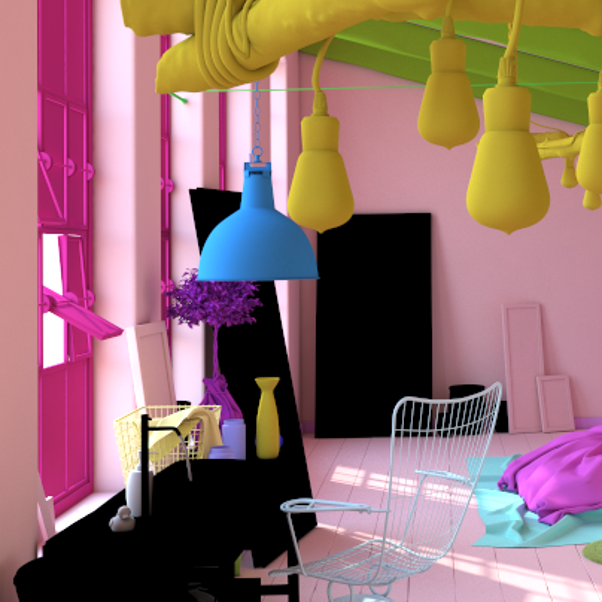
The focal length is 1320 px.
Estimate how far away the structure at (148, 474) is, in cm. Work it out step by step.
Edges: (145, 413), (145, 516)
True span ≈ 39.0 cm
Apparent span = 516 − 413 = 103 px
Depth = focal length × true span ÷ apparent span = 1320 × 39.0 ÷ 103 = 499.8 cm
